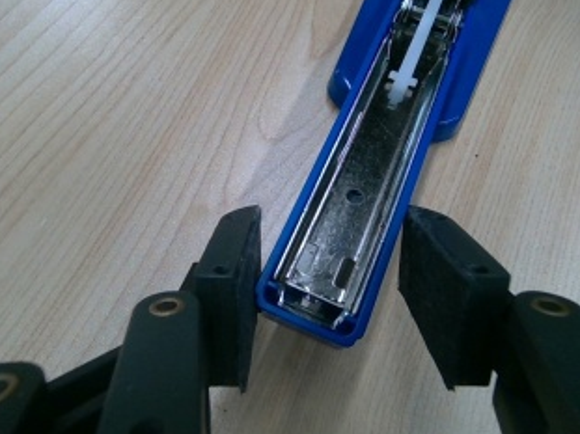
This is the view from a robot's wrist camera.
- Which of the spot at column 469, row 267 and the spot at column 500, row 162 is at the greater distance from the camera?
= spot at column 500, row 162
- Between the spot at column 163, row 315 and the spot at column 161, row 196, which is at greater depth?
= spot at column 161, row 196
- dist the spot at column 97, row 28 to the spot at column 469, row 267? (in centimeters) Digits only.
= 16.2
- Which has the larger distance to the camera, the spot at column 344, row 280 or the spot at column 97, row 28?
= spot at column 97, row 28
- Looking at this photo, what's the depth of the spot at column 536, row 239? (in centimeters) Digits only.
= 13.3
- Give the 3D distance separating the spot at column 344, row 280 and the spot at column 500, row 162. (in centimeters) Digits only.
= 9.3
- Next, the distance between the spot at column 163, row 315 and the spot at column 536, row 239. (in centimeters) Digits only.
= 12.3
